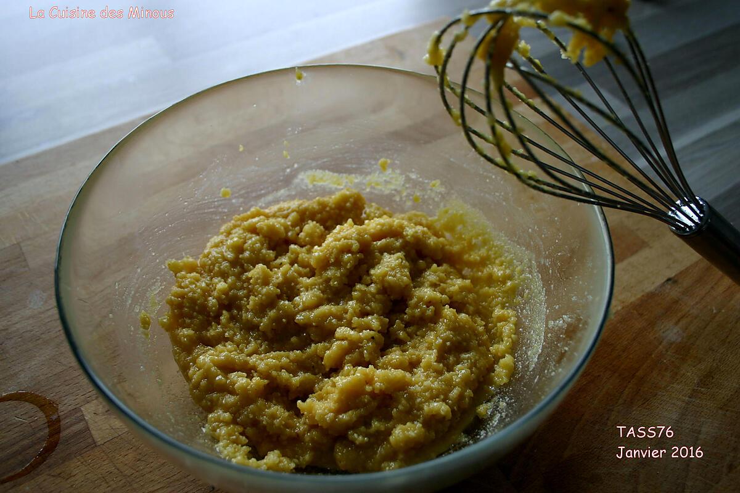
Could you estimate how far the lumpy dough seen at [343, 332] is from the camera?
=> It's roughly 39.9 centimeters from the lens.
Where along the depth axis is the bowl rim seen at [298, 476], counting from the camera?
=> Maybe 31.8 centimeters.
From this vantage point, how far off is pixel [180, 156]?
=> Depth: 47.1 centimeters.
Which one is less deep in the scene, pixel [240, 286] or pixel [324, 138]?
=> Going with pixel [240, 286].
